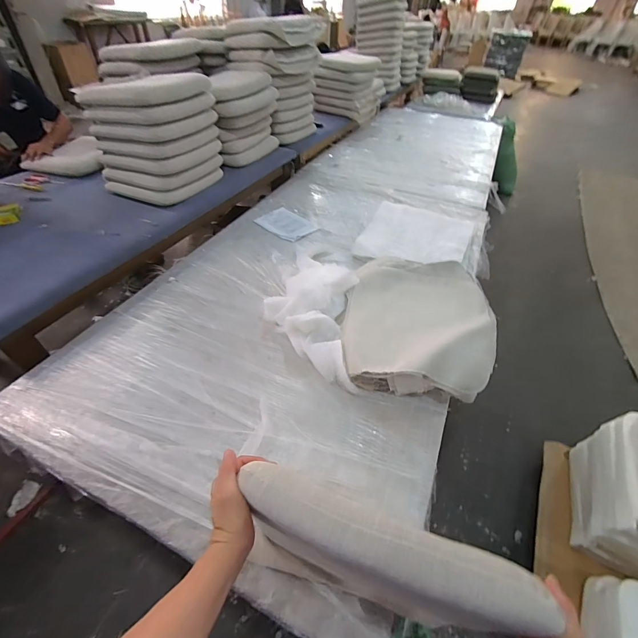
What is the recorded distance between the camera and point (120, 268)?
1251 mm

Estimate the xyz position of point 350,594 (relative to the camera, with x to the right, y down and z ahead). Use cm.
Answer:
(6.3, 55.1, 65.5)

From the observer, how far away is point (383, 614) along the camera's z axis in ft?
2.117

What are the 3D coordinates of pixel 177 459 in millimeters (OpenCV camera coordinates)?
(-360, 357, 836)

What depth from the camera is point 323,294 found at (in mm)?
1150

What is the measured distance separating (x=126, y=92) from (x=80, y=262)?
2.427 feet

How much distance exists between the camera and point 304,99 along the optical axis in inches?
84.71

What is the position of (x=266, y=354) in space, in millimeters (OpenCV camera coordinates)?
(-178, 119, 1108)

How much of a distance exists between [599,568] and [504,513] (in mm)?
306

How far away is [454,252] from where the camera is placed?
5.022ft

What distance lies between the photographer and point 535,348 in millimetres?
2105

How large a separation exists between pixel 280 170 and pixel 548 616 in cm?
213.4

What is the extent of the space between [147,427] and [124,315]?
51.2cm

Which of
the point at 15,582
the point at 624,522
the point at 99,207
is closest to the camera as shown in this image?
the point at 624,522

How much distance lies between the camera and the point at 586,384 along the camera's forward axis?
1945mm

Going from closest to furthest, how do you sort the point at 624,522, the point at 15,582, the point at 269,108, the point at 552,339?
the point at 624,522 → the point at 15,582 → the point at 269,108 → the point at 552,339

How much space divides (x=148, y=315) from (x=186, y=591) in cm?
103.6

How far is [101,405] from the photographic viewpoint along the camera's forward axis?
3.150 feet

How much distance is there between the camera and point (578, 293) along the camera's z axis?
2238 millimetres

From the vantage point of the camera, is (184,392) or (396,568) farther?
(184,392)

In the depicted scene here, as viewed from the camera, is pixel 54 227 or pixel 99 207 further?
pixel 99 207

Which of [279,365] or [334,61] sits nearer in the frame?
[279,365]

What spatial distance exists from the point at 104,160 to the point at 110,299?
3.442 ft
